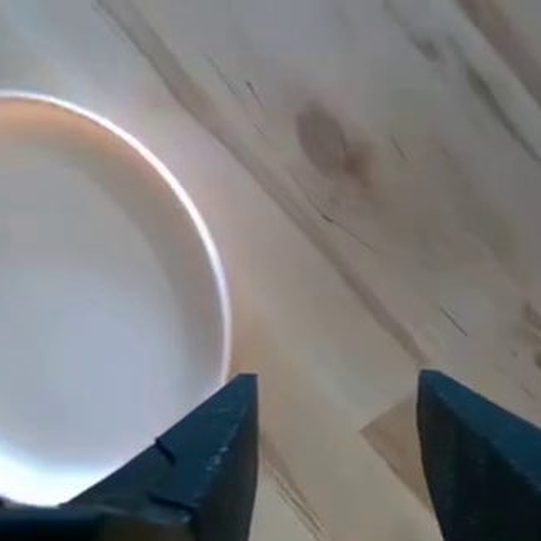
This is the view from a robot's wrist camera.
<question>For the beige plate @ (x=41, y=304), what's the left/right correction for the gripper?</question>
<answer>left by 0.129 meters</answer>
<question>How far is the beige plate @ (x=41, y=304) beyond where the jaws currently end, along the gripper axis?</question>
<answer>0.145 meters</answer>
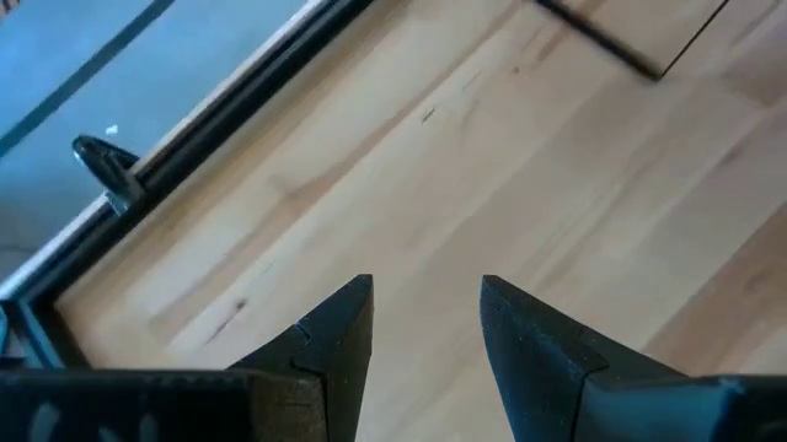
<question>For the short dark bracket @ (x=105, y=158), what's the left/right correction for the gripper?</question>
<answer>left by 0.235 meters</answer>
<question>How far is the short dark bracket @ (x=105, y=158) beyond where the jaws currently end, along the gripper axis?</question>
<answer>0.206 meters</answer>
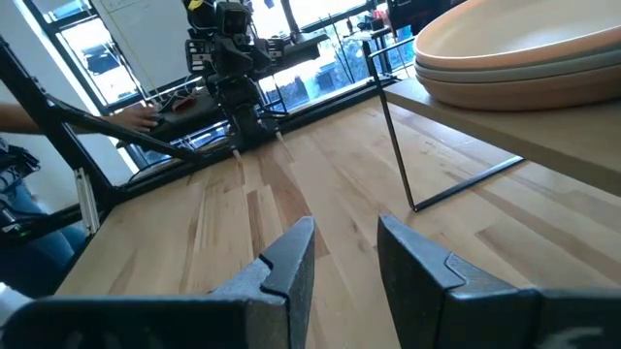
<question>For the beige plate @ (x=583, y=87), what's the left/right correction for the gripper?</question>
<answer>right by 0.123 meters</answer>
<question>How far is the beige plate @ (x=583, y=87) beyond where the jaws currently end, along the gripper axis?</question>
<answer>0.066 meters</answer>
